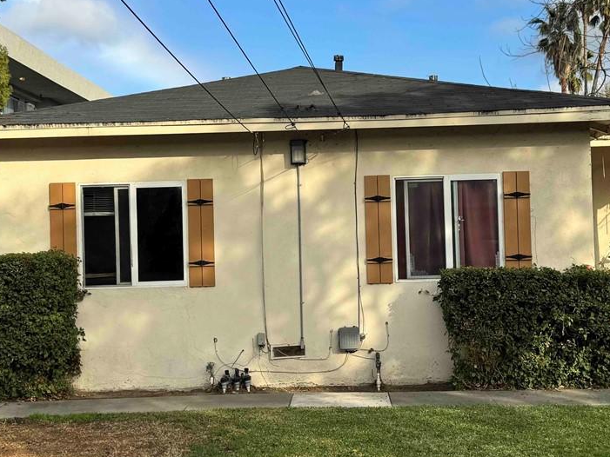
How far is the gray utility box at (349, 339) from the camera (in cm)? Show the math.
Edge pixels: (349, 326), (349, 353)
True size ≈ 30.5 cm
Size in pixels = 353 − 326 = 27 px
Focal length ≈ 740 px
Depth = focal length × true size / size in pixels = 740 × 30.5 / 27 = 835.9 cm
